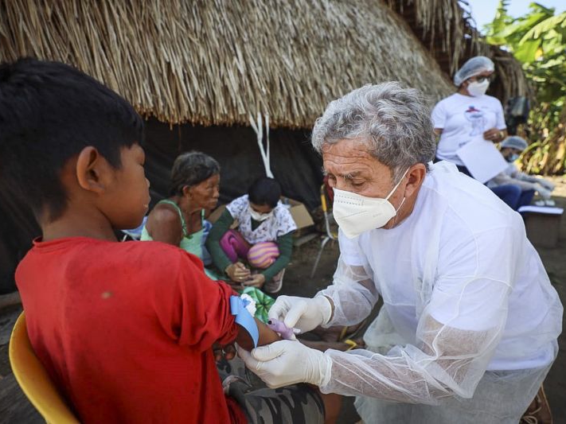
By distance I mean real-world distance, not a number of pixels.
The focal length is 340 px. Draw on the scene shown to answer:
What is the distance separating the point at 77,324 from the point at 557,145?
12563 millimetres

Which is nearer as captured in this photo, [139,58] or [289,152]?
[139,58]

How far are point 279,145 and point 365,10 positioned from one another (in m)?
2.76

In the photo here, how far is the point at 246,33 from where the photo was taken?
12.0 feet

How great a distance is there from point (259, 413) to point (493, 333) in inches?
31.6

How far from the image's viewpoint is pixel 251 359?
1.13m

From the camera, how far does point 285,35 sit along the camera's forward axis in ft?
13.1

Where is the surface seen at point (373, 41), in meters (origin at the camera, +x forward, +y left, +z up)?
(5.25, -1.40, 2.62)

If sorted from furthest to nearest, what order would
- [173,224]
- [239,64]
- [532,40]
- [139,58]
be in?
[532,40]
[239,64]
[139,58]
[173,224]

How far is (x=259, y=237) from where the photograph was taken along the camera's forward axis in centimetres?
317

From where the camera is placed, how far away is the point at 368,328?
1.92 meters

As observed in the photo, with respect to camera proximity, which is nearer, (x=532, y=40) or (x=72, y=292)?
(x=72, y=292)

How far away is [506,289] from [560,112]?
11961mm

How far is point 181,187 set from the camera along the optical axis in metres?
2.48

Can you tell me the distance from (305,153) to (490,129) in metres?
2.43

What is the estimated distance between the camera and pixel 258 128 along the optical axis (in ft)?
12.3

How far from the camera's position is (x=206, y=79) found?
10.8 feet

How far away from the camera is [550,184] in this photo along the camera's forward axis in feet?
16.8

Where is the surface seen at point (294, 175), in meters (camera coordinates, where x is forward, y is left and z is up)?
(5.07, -0.18, 0.55)

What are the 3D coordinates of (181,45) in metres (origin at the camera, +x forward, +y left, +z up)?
(3.18, 0.95, 1.55)

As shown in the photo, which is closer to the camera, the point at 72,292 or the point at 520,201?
the point at 72,292

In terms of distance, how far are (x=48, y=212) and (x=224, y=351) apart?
27.1 inches

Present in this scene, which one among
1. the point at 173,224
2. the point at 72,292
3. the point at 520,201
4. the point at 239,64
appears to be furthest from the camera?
the point at 520,201
